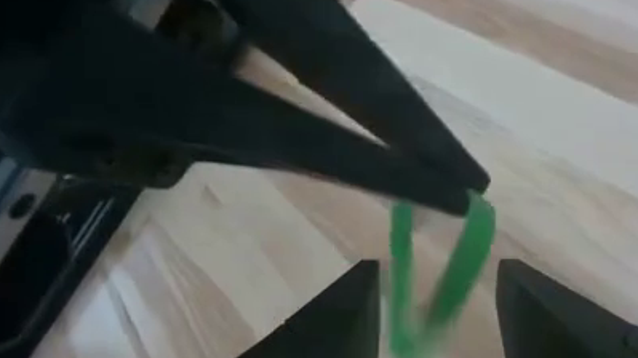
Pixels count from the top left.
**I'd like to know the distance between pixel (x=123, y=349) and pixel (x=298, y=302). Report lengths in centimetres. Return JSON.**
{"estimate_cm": 19.7}

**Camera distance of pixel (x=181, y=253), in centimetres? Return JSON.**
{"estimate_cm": 47.1}

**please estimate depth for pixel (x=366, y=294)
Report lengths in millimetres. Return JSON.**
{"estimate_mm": 86}

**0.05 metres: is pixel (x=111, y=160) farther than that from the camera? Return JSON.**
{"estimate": true}

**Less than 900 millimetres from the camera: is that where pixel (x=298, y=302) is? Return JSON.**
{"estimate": true}

